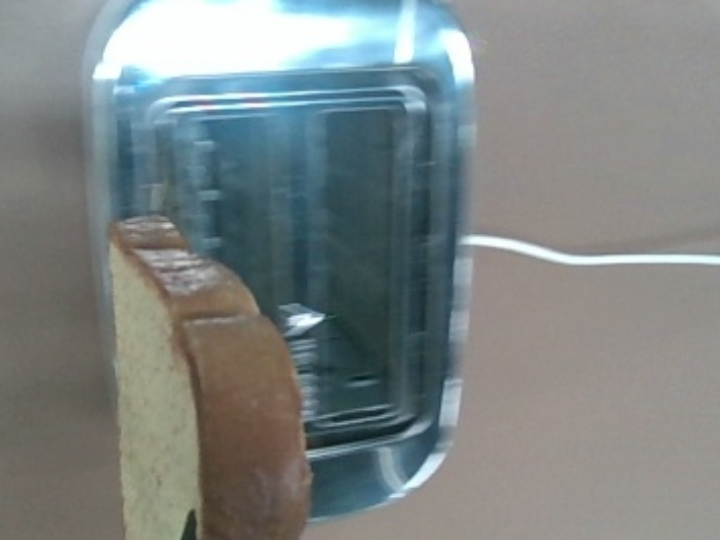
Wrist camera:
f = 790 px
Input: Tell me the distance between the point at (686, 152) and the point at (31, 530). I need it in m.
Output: 0.543 m
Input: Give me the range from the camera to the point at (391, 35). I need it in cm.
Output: 30.7 cm
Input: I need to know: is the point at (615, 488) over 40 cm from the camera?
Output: yes
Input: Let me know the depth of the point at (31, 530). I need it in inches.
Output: 20.2 in
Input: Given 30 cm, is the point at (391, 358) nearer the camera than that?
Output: no
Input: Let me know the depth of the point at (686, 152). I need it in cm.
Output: 60.2 cm
